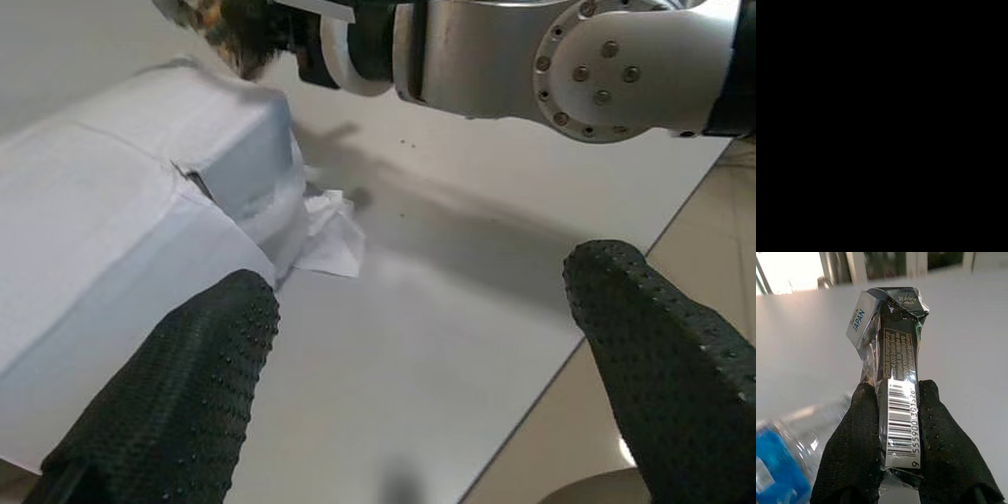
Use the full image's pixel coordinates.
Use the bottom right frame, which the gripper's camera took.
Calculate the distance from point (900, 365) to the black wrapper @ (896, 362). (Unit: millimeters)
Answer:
2
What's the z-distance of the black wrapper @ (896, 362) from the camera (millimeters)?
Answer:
82
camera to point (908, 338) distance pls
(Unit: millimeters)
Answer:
91
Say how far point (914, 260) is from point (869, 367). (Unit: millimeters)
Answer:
1082
